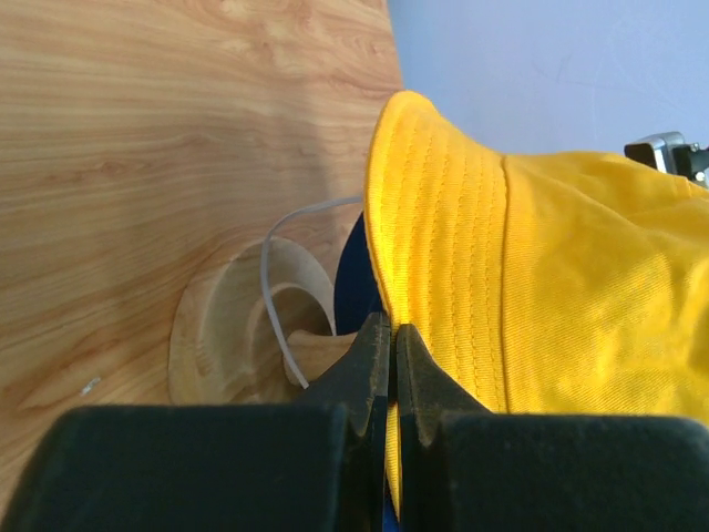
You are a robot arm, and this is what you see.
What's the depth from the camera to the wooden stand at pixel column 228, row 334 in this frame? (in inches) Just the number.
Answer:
10.4
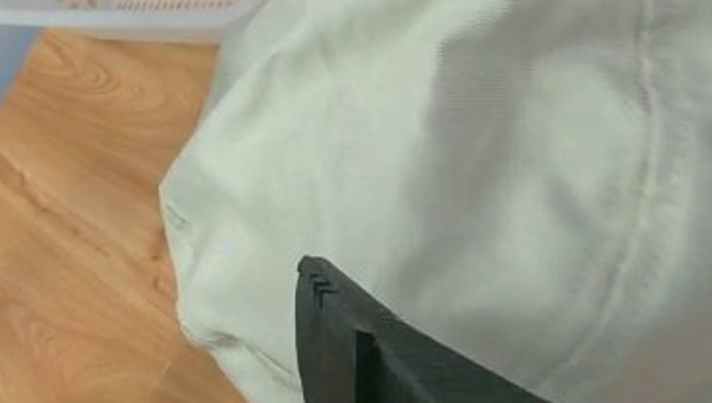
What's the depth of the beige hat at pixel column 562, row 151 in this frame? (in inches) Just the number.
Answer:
7.1
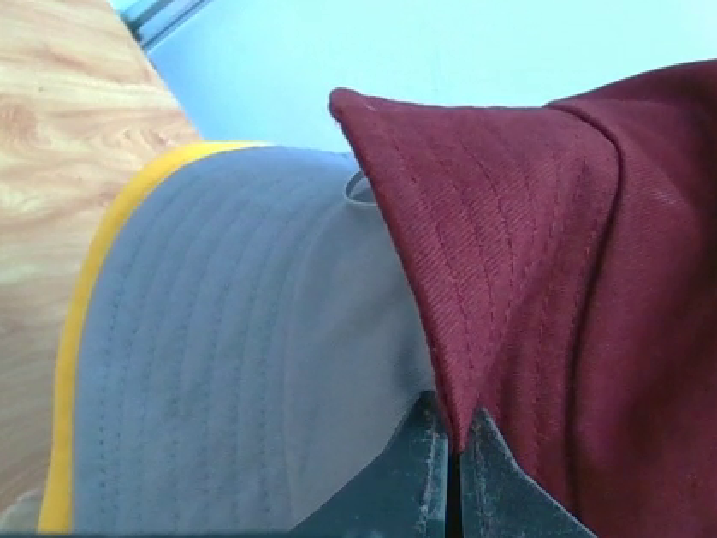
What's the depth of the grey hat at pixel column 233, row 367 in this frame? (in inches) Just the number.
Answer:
6.1
